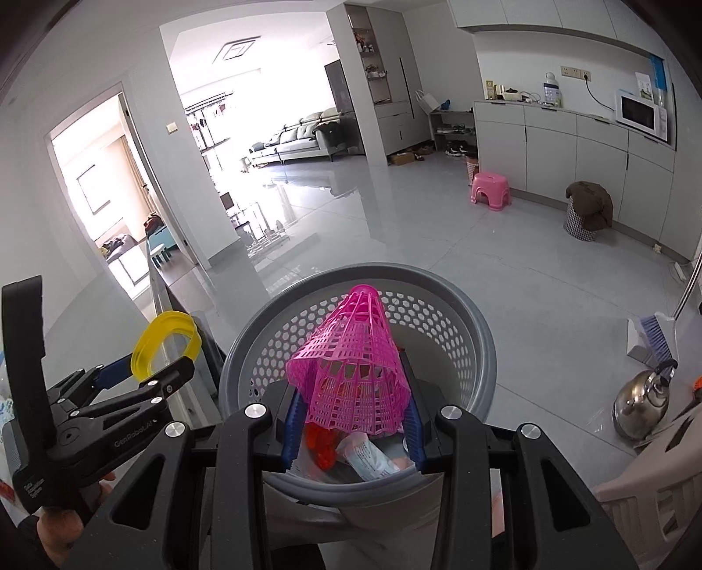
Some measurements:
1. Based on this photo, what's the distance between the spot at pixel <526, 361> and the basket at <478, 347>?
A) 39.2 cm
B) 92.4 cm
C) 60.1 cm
B
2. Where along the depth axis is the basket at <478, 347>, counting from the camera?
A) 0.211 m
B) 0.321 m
A
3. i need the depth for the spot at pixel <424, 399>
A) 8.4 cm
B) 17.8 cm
A
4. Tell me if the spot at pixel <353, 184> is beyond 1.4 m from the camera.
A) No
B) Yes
B
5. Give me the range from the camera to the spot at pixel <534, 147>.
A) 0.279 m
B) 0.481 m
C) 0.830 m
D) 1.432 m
D
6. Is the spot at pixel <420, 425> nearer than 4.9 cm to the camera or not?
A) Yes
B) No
B
